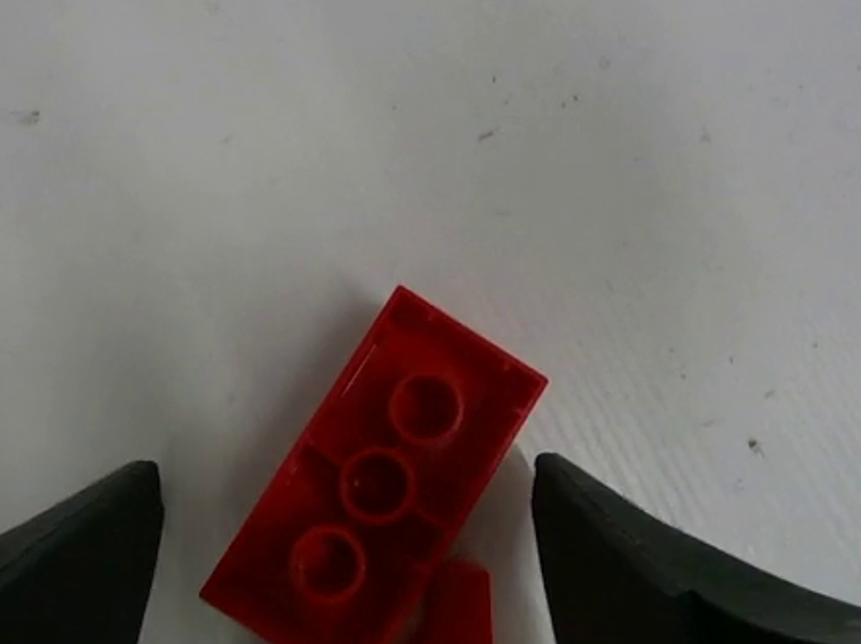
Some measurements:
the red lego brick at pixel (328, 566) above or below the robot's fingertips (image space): below
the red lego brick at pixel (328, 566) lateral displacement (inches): left by 0.1
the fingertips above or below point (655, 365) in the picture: below
